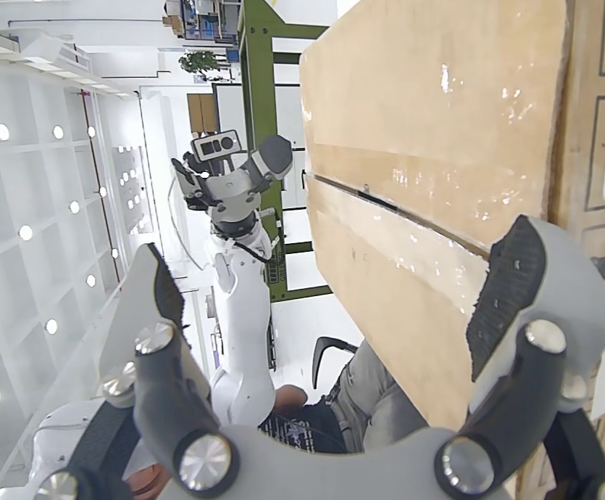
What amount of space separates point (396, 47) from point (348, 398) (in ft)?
3.141

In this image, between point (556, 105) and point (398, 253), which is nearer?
point (556, 105)

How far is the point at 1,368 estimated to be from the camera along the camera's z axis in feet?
14.431

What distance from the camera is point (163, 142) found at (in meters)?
6.211

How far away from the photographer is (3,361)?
441.2 cm

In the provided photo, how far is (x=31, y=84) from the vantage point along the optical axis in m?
5.259

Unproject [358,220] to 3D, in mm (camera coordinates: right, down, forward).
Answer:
(38, -22, 246)

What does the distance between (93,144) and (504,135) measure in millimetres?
7660

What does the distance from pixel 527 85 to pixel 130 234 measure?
23.984 ft

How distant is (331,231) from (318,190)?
47 millimetres

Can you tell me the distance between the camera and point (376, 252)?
224mm

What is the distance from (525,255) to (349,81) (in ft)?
0.579

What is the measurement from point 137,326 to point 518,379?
3.57 inches

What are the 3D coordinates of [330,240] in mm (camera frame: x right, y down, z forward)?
(24, -10, 331)

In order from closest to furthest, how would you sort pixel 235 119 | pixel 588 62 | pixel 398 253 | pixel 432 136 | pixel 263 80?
pixel 588 62 → pixel 432 136 → pixel 398 253 → pixel 263 80 → pixel 235 119

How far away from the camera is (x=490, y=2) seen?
90 mm

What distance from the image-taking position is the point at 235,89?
1700 mm

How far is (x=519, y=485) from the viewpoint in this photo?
0.115m

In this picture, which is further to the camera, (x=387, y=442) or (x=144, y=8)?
(x=144, y=8)

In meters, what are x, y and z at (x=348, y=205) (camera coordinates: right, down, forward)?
(0.033, -0.035, 0.262)

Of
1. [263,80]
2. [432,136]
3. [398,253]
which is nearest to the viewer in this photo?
[432,136]

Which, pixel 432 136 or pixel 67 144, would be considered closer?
pixel 432 136

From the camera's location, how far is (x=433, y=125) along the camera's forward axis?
134mm
